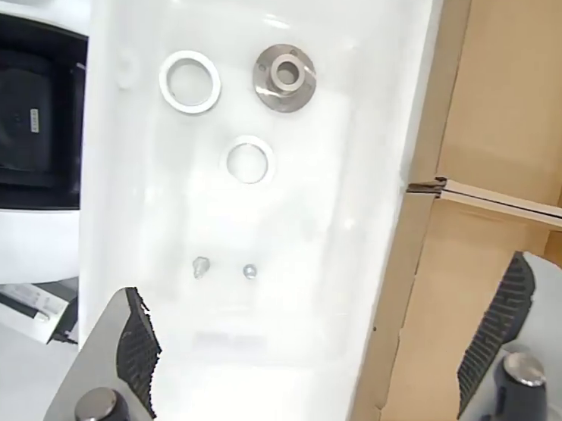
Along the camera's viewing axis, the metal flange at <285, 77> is 31.3 centimetres out.
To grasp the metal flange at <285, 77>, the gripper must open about 5.6 centimetres.
